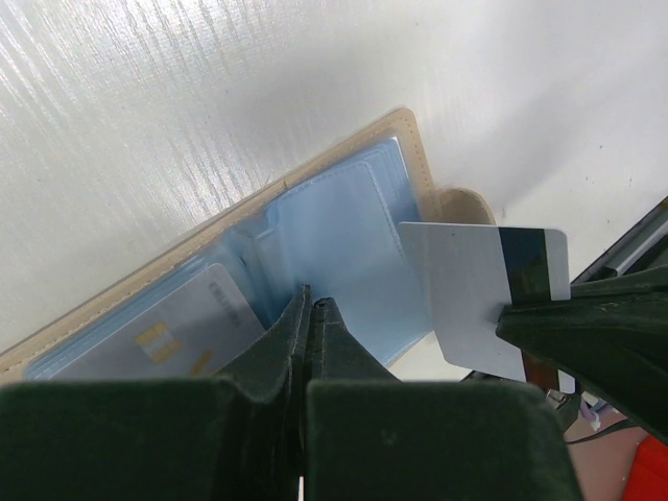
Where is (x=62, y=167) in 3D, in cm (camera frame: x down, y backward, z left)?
(-2.2, -10.1, 6.8)

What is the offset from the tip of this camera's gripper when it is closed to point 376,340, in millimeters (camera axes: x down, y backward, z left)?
(17, -24, -23)

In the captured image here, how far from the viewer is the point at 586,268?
28.9cm

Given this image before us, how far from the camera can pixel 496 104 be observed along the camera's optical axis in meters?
0.181

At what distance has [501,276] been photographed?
134 mm

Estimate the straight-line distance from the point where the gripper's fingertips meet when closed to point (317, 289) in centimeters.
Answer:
0.6

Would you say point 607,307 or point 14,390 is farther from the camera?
point 607,307

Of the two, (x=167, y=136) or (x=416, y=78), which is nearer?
(x=167, y=136)

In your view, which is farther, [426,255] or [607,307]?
[426,255]

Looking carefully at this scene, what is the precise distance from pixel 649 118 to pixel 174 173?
30.4 cm

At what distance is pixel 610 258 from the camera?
309 mm

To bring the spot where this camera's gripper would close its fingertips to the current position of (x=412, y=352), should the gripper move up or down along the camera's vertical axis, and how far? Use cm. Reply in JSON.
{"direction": "down", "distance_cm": 2.9}

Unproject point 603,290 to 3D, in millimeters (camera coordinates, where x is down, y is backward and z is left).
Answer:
(11, -124, -82)

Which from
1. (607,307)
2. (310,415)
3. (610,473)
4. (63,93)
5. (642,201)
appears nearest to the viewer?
(310,415)

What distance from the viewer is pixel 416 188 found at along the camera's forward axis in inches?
6.54

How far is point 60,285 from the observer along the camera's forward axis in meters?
0.108

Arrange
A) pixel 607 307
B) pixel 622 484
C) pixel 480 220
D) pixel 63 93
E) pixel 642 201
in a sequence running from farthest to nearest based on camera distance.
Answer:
pixel 622 484, pixel 642 201, pixel 480 220, pixel 607 307, pixel 63 93

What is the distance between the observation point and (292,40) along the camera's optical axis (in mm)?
123

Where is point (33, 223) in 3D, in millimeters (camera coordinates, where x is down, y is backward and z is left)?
(-8, -101, 76)

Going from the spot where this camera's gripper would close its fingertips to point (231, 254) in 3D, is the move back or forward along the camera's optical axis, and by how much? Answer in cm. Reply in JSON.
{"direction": "back", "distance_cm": 2.2}

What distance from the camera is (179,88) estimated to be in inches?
4.33

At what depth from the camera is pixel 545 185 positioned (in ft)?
0.729

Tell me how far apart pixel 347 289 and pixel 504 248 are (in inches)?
2.31

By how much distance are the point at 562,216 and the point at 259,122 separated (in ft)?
0.651

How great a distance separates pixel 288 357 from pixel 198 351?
0.051 meters

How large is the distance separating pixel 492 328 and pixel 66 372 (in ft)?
0.457

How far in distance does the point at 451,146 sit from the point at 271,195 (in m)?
0.085
